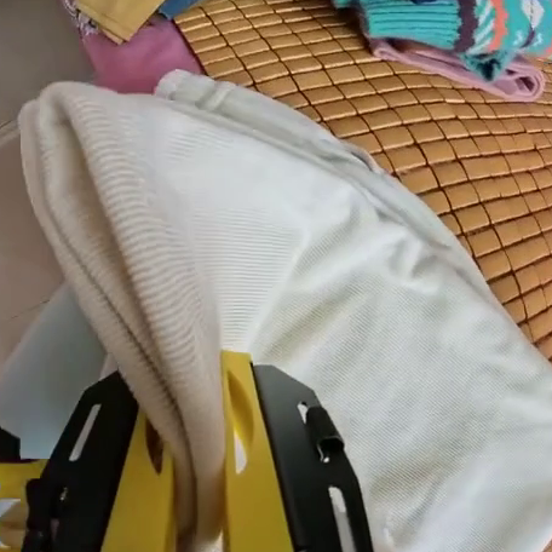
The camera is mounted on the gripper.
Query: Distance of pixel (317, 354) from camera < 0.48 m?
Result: Yes.
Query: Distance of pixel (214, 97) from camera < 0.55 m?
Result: Yes.
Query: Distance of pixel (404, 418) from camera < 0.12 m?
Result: No.
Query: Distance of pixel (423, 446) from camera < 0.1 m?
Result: No.
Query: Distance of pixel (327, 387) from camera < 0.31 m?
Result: Yes.
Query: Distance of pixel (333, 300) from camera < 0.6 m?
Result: Yes.
